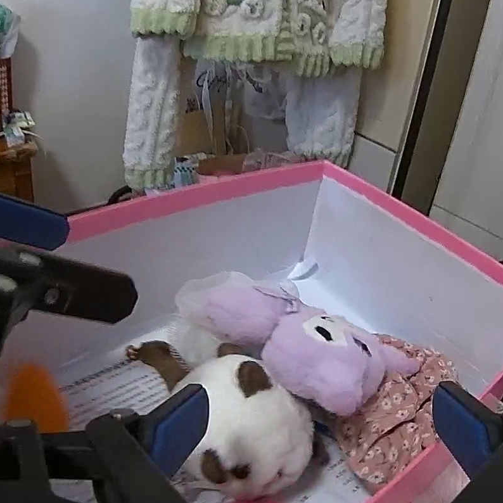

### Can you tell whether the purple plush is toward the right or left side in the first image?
right

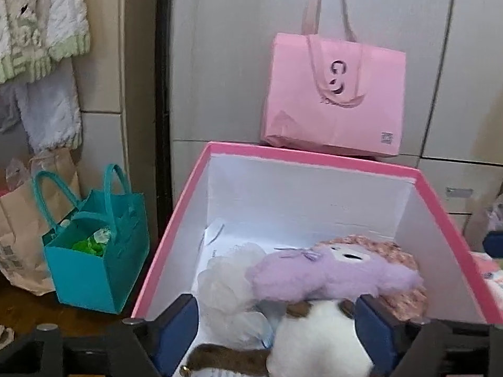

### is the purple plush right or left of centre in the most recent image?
right

